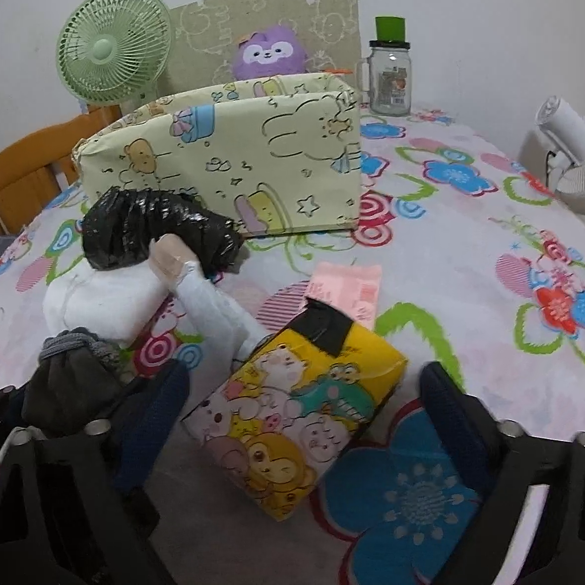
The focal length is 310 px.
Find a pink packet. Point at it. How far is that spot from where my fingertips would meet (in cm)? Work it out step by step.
Where the fingertips would meet: pixel (306, 364), depth ≈ 12.9 cm
Pink packet: pixel (349, 290), depth ≈ 16.0 cm
Forward = object depth - fingertip depth = 16.0 - 12.9 = 3.1 cm
Right of the fingertips ≈ 2.3 cm
Down from the fingertips ≈ -3.1 cm
Straight-line distance = √(forward² + right² + down²) = √(3.1² + 2.3² + (-3.1)²) = 5.0 cm
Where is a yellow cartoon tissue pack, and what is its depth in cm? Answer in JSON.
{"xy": [307, 391], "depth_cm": 9.9}
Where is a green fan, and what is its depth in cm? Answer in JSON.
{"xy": [100, 66], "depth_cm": 30.8}
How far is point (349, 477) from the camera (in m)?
0.10
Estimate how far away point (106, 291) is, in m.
0.15
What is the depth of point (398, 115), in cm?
46.3
